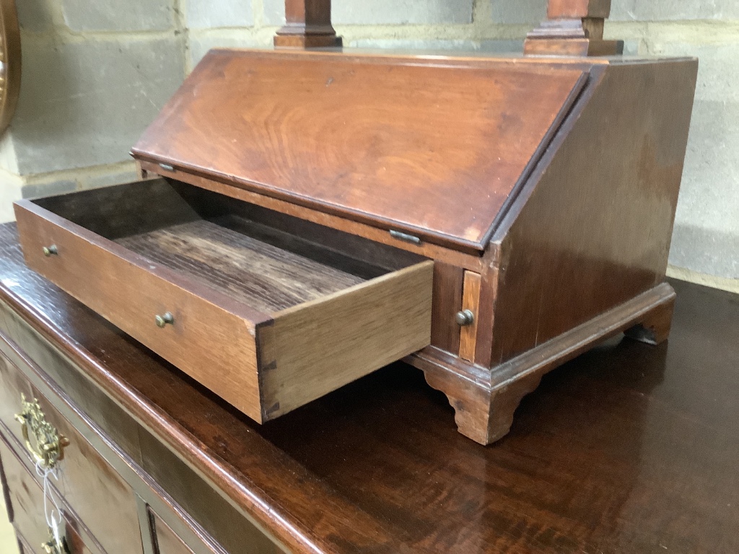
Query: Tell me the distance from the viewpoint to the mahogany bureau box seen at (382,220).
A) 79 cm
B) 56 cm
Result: A)
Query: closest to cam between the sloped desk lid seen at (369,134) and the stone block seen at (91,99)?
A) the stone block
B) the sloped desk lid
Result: B)
